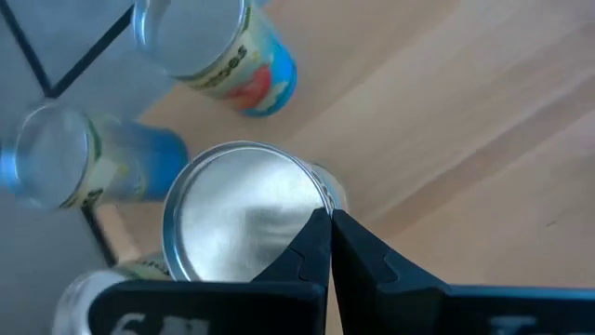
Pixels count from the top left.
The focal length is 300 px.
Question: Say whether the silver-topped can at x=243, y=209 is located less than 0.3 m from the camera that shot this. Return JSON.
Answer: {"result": true}

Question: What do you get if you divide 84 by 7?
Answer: Dividing 84 by 7 gives 12.

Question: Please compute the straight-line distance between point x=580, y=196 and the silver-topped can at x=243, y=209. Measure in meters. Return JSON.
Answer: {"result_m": 0.366}

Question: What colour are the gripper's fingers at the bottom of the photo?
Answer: Black

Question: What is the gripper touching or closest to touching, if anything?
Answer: A can, or nearly touching it

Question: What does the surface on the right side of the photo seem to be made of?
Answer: Wood

